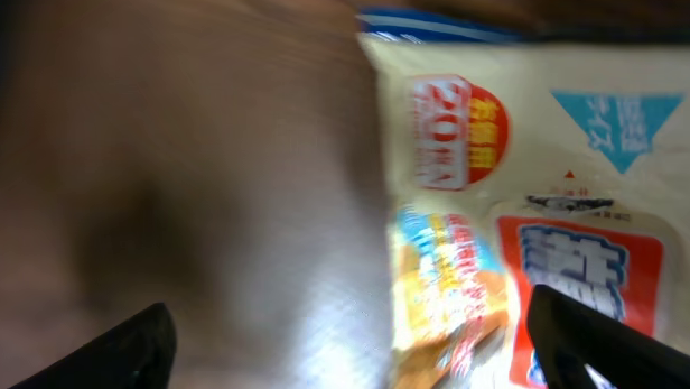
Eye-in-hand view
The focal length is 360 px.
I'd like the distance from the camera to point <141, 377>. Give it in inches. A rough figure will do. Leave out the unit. 3
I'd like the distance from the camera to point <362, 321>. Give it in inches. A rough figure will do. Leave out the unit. 7
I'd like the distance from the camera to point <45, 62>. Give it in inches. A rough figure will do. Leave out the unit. 8
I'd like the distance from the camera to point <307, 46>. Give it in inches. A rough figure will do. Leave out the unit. 7
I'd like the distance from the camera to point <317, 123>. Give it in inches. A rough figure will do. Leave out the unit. 7
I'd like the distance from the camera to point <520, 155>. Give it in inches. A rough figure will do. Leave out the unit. 7
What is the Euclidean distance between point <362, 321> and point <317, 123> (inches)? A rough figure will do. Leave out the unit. 4
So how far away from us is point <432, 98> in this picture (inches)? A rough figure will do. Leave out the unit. 7
